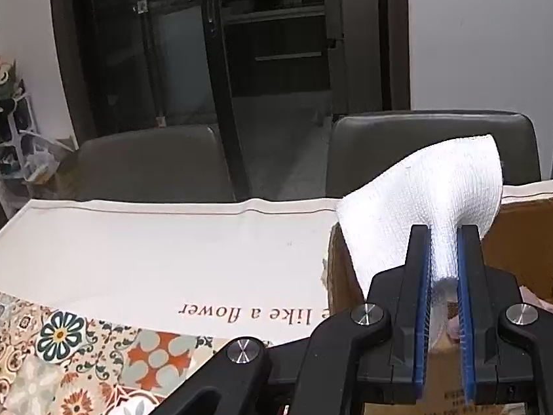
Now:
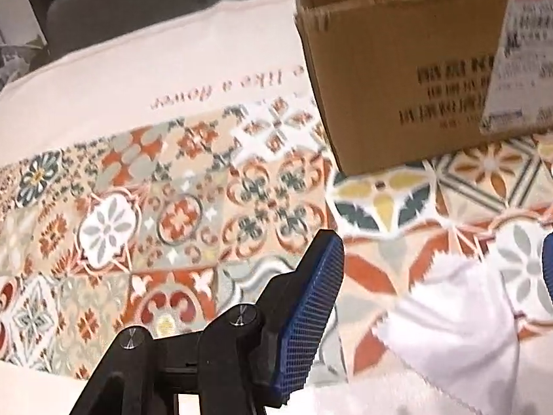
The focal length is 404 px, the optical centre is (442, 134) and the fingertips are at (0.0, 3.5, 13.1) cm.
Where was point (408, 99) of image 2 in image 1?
[434, 408]
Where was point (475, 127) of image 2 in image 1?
out of view
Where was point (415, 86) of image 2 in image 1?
[441, 401]
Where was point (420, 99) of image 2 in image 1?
[445, 407]
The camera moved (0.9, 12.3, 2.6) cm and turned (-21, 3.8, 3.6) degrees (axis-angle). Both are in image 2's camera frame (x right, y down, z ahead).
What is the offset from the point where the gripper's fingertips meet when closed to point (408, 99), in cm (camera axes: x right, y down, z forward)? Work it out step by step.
Match in image 1: (434, 408)
Lens distortion: too large to triangulate
Depth ≈ 27.7 cm
Right of the camera = (x − centre x) × depth / focal length = (408 − 442) × 27.7 / 404 = -2.3 cm
Down from the camera = (y − centre y) × depth / focal length = (99 − 134) × 27.7 / 404 = -2.4 cm
From the fingertips = (right, down, depth) − fingertips = (-2.3, -2.4, 27.7) − (0.0, 3.5, 13.1) = (-2.3, -5.9, 14.6) cm
Would closing now pinch that exact spot? no
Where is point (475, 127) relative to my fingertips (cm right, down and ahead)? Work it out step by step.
Match in image 1: out of view, so can't triangulate
Depth ≈ 31.7 cm
Right of the camera = (x − centre x) × depth / focal length = (475 − 442) × 31.7 / 404 = 2.6 cm
Down from the camera = (y − centre y) × depth / focal length = (127 − 134) × 31.7 / 404 = -0.5 cm
From the fingertips = (right, down, depth) − fingertips = (2.6, -0.5, 31.7) − (0.0, 3.5, 13.1) = (2.6, -4.0, 18.6) cm
Would closing now pinch that exact spot? no
